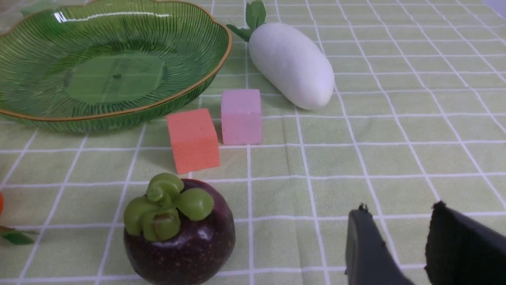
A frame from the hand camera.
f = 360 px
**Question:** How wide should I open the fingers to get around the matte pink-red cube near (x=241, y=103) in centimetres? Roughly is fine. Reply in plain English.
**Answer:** 3 centimetres or so.

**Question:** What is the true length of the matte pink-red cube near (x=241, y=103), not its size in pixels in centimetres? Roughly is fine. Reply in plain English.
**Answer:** Maybe 5 centimetres.

